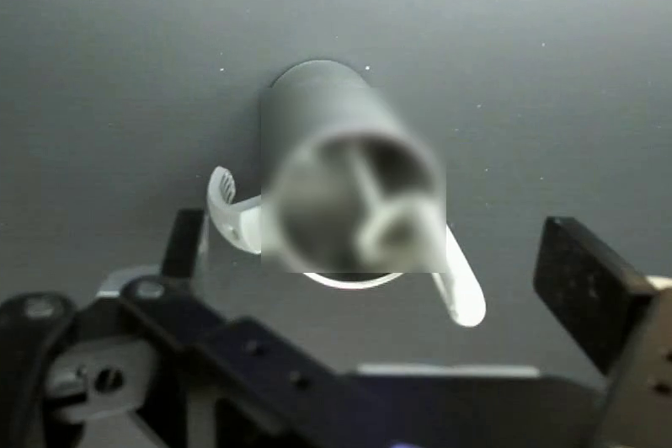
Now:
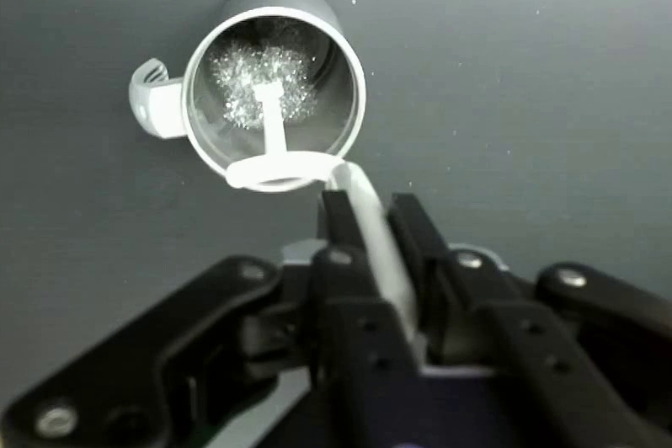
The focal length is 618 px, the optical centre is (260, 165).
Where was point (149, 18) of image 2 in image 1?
[182, 120]
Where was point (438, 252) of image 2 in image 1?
on the gripper
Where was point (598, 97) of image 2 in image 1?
[625, 117]
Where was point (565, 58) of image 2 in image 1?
[586, 87]
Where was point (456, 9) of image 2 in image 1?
[471, 60]
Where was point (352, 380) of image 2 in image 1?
on the gripper
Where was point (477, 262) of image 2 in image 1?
on the gripper
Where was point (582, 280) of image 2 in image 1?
on the gripper
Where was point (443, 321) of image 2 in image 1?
on the gripper
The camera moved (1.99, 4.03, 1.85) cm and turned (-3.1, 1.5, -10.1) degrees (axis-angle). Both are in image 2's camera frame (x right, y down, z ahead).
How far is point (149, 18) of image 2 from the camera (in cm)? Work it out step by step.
Match in image 1: (182, 120)
Lens distortion: small
With the camera's turn undone = (182, 120) rotated by (3.1, -1.5, 10.1) degrees = (177, 72)
Disparity in y = 72 - 18 = 54 px
Pixels from centre = 72 - 165 = -93 px
Depth = (focal length * move down - pixels from centre * move ahead) / disparity = (618 * 4.03 - (-93) * 1.85) / 54 = (2490.54 - (-172.05)) / 54 = 2662.59 / 54 = 49.3 cm
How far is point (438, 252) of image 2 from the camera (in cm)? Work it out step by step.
Match in image 1: it moves with the camera, so can't triangulate
Depth: about 13.4 cm
